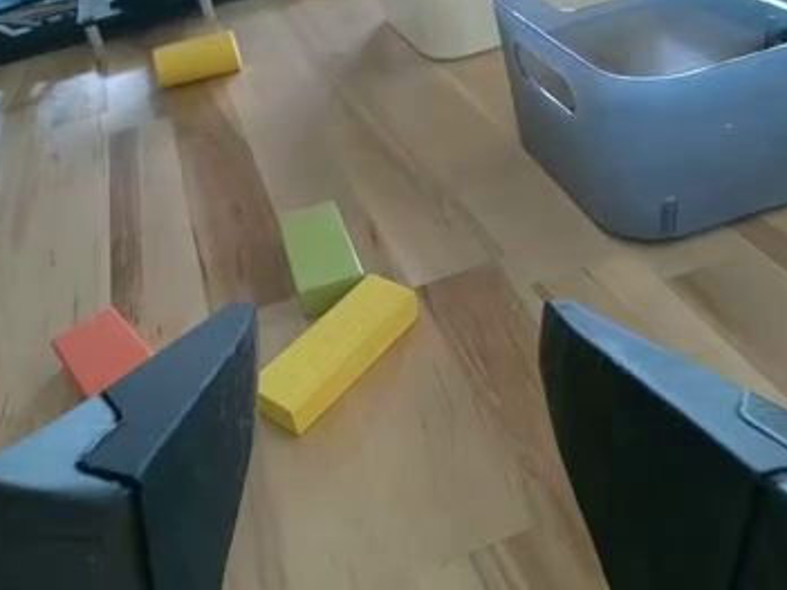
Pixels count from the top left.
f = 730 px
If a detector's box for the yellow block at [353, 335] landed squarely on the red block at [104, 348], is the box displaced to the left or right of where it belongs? left
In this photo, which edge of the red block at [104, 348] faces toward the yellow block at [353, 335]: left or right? right
